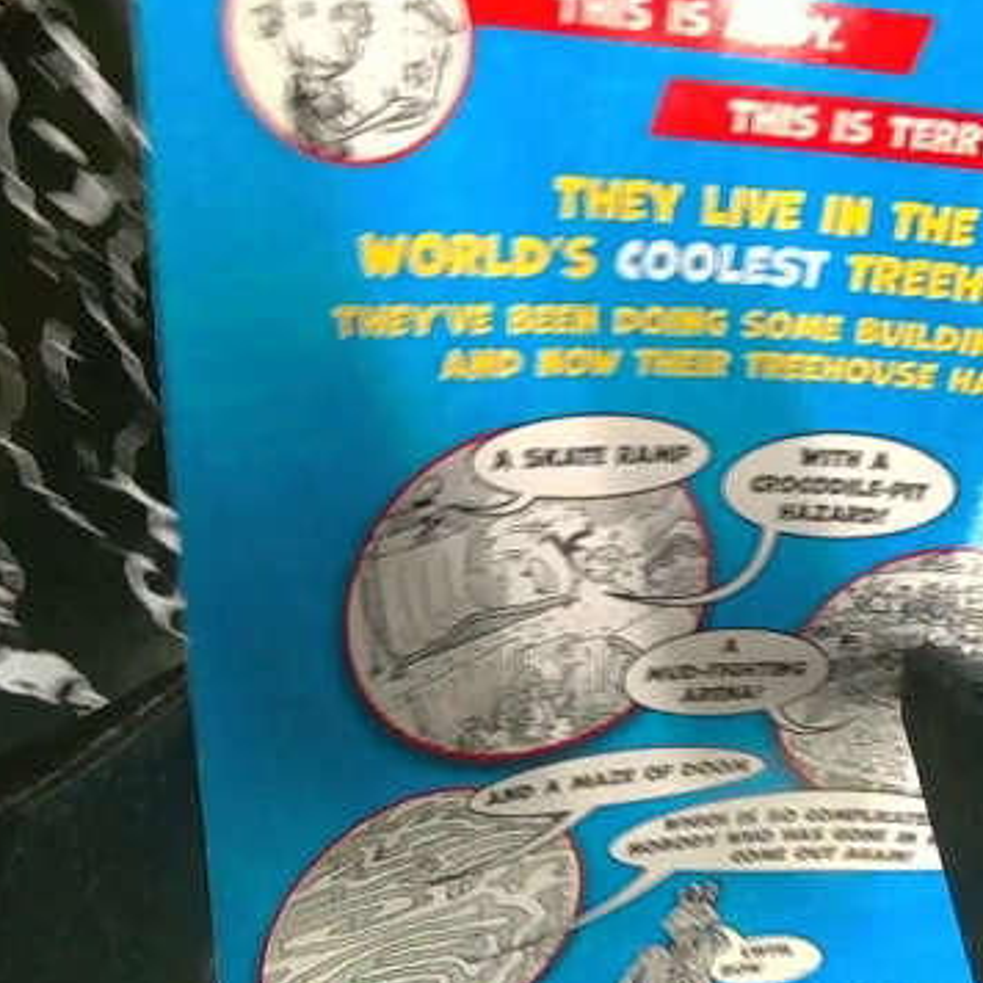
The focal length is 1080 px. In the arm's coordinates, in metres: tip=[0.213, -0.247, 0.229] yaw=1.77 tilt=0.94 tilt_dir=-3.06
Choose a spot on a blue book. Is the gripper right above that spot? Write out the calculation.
Blue book: pixel (708, 296)
Where the gripper would land: (597, 666)
Offset right in the picture: about 0.005 m
Offset up in the picture: about 0.042 m
Picture right, in the arm's axes = (cos(yaw), sin(yaw)) = (cos(1.77), sin(1.77)) = (-0.198, 0.980)
Picture up, in the arm's axes = (-sin(yaw), cos(yaw)) = (-0.980, -0.198)
Move = offset right * picture right + offset up * picture up = 0.005 * (-0.198, 0.980) + 0.042 * (-0.980, -0.198) = (-0.042, -0.003) m
New position = tip + move = (0.213, -0.247) + (-0.042, -0.003) = (0.171, -0.250) m
Distance to move = sqrt((-0.042)^2 + (-0.003)^2) = 0.042 m
Lined up (within 0.02 m)? 0.042 >= 0.02, so no
